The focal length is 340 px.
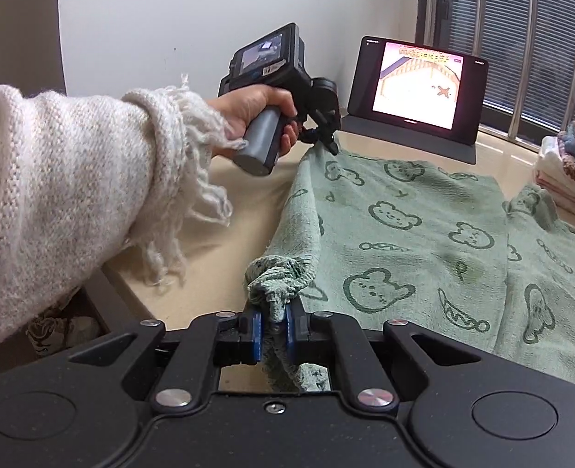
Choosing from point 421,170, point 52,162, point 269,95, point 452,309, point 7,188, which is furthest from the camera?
point 421,170

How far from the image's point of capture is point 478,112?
1.906ft

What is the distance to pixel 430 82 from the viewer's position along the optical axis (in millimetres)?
612

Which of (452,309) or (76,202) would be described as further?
(452,309)

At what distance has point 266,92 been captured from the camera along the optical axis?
0.32 metres

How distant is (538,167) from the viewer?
1.413ft

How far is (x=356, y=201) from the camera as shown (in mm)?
398

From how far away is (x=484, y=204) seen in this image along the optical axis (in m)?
0.39

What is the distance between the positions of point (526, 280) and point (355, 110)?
0.54 meters

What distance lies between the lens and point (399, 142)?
1.907 feet

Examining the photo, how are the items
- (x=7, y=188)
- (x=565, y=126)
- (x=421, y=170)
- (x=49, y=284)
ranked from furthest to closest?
(x=565, y=126), (x=421, y=170), (x=49, y=284), (x=7, y=188)

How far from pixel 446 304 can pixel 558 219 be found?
0.28 metres

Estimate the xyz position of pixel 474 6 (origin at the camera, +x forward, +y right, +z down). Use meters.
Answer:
(0.611, 0.465, -0.540)

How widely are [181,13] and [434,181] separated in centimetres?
41.8

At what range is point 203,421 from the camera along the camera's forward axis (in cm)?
5.2

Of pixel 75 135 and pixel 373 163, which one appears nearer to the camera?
pixel 75 135

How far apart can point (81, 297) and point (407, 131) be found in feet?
3.29

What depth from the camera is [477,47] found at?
62.4 cm

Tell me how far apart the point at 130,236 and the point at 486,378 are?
25.0 cm

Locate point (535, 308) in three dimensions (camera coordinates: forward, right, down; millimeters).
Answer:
(228, 205, 65)

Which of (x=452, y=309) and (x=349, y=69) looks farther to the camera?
(x=349, y=69)

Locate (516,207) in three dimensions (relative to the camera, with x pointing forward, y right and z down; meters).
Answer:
(0.380, 0.300, -0.030)

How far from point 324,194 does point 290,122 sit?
95 millimetres
